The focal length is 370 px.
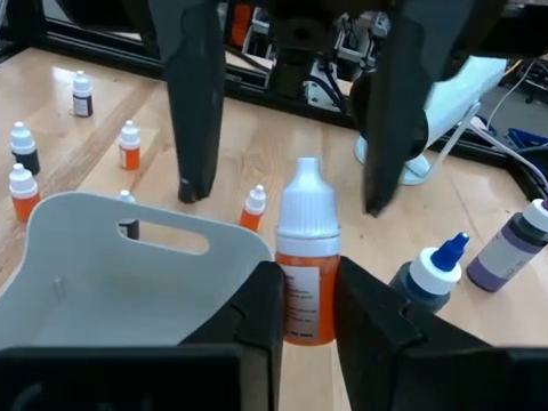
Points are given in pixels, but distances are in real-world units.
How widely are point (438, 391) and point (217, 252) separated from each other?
0.632ft

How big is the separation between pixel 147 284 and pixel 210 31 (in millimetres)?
197

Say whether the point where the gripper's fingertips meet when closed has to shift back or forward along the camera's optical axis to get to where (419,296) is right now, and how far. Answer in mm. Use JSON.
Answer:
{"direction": "forward", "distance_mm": 118}

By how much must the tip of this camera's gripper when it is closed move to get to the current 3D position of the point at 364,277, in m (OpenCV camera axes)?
(0.012, -0.002, -0.020)

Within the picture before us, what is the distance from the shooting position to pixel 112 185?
339 mm

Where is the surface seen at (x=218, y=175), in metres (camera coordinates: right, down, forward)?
(-0.058, -0.032, 0.389)

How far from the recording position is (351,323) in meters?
0.082

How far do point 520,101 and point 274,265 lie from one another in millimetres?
3807

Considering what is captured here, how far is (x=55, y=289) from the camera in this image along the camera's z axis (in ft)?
0.775

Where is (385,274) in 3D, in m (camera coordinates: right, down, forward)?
(0.101, 0.063, 0.338)

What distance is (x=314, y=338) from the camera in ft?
0.314

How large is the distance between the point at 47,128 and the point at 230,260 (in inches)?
10.84

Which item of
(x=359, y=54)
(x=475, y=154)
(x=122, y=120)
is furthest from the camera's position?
(x=359, y=54)

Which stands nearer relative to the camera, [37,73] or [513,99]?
[37,73]

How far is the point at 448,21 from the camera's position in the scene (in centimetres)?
9.6

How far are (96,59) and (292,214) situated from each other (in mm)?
515

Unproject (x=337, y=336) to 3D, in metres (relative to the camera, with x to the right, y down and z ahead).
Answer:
(0.016, 0.033, 0.094)

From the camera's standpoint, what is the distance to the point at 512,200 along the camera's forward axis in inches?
19.44

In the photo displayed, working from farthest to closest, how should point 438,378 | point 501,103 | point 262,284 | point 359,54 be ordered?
point 501,103 → point 359,54 → point 262,284 → point 438,378

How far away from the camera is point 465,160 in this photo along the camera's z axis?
0.546 metres

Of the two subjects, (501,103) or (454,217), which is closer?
(454,217)

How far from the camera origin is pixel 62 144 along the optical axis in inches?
14.33

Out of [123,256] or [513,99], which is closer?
[123,256]

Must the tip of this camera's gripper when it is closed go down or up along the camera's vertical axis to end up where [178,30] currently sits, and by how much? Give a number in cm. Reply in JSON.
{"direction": "up", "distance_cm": 6.5}

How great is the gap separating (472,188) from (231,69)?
37.4cm

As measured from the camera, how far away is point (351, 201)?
1.340 ft

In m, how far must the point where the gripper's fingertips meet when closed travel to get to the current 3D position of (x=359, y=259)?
0.248
